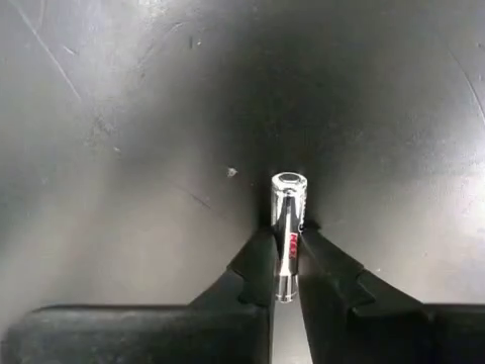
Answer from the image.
The camera is separated from the whitish-silver battery @ (x=288, y=203) by 93 millimeters.
From the viewpoint of this photo, the spot at pixel (x=41, y=85) is 86 millimeters away.
The estimated depth of the spot at pixel (x=175, y=185) from the camera is 97 millimeters.
The spot at pixel (x=274, y=176) is at a depth of 94 millimeters.
The distance from the camera to the spot at pixel (x=217, y=144) is 91 millimeters.
The vector from the spot at pixel (x=259, y=247) to the whitish-silver battery @ (x=288, y=203) has a length of 16 millimeters.
